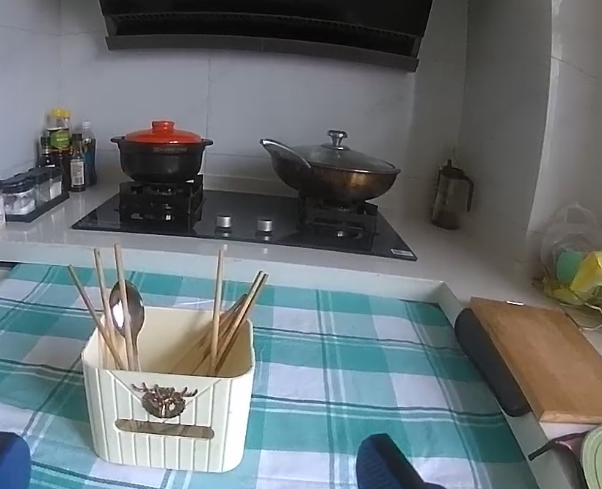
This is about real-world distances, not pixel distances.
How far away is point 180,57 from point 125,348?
3.496 feet

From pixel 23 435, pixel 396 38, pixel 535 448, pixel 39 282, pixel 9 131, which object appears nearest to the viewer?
pixel 23 435

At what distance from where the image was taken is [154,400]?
37.3 centimetres

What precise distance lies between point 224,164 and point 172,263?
0.605m

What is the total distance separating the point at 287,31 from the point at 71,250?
0.825 meters

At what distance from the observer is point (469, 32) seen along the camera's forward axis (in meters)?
1.247

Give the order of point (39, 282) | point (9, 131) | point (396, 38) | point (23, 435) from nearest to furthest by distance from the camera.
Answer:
point (23, 435), point (39, 282), point (9, 131), point (396, 38)

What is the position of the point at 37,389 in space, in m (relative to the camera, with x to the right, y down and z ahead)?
(-0.328, 0.180, 0.478)

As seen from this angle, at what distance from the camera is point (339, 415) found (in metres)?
0.540

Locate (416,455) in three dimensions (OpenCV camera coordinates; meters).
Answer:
(0.148, 0.239, 0.482)

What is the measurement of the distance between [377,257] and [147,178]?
0.566m

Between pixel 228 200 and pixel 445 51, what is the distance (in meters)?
0.839

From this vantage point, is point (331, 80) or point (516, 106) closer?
point (516, 106)

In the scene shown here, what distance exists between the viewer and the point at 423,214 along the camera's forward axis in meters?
1.435

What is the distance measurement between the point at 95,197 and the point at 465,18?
1269mm

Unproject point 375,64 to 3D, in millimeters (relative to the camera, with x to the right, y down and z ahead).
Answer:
(249, -546, 1298)

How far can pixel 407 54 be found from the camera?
1207mm

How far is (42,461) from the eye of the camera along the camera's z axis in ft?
1.223

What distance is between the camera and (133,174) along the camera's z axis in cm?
104.2

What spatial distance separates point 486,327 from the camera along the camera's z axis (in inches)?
26.70

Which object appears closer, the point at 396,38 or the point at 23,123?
the point at 23,123

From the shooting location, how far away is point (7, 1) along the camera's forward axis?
85.4 centimetres

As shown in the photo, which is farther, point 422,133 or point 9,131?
point 422,133
